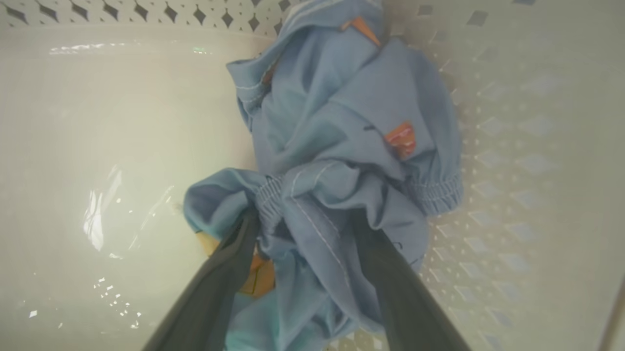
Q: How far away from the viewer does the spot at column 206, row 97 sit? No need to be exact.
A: around 5 inches
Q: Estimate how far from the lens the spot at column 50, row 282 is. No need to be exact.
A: around 5 inches
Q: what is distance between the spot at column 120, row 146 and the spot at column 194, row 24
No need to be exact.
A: around 3 inches
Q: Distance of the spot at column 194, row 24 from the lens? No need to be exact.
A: around 5 inches
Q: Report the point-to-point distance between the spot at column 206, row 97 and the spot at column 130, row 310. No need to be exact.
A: around 5 inches
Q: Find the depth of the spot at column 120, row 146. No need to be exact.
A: around 5 inches
